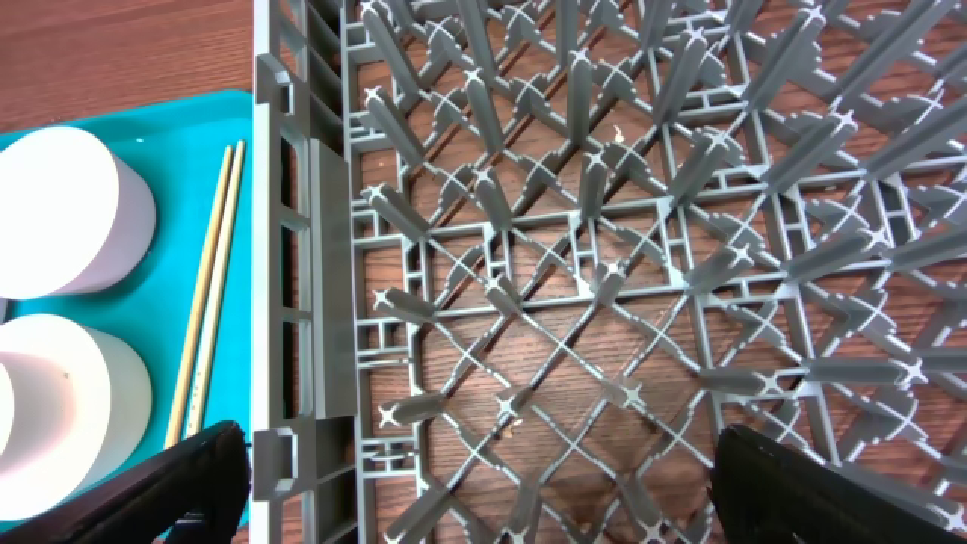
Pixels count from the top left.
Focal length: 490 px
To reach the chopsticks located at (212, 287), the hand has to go left.
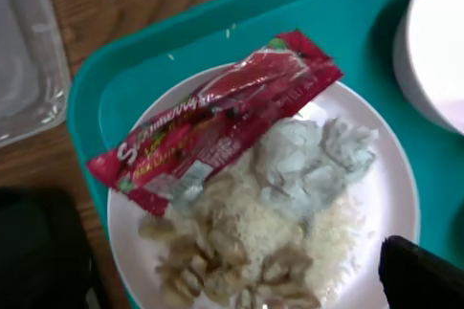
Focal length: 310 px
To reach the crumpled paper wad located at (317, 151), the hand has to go right.
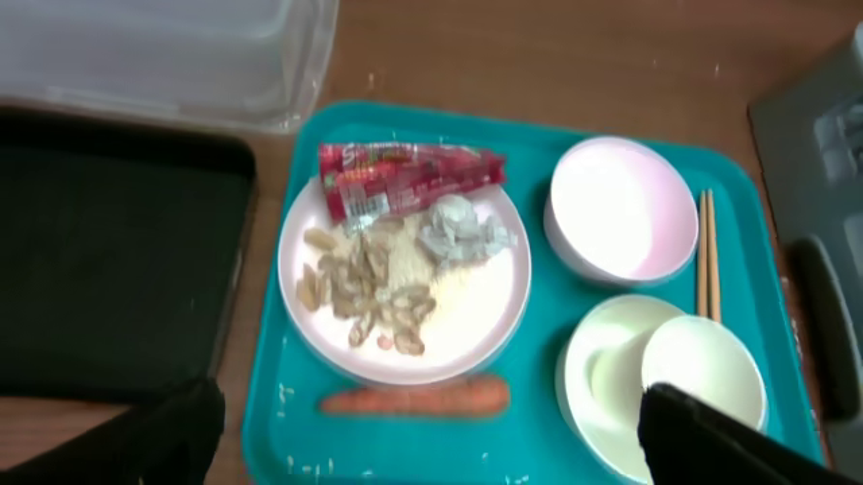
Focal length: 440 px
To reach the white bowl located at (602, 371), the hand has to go right.
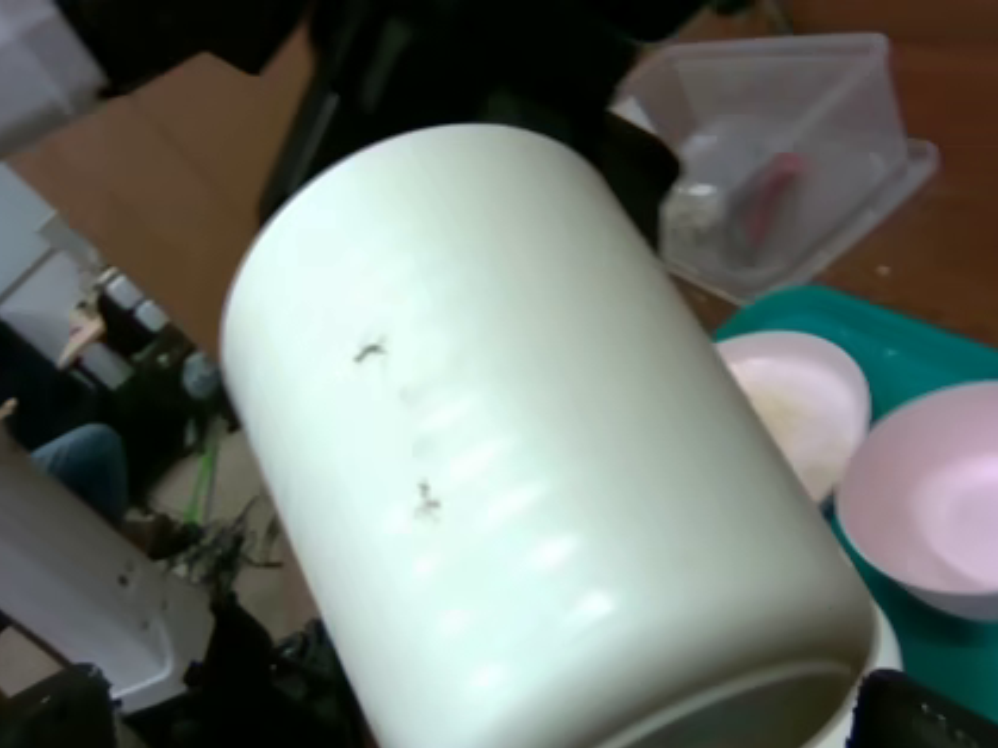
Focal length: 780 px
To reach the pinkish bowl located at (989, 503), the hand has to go right.
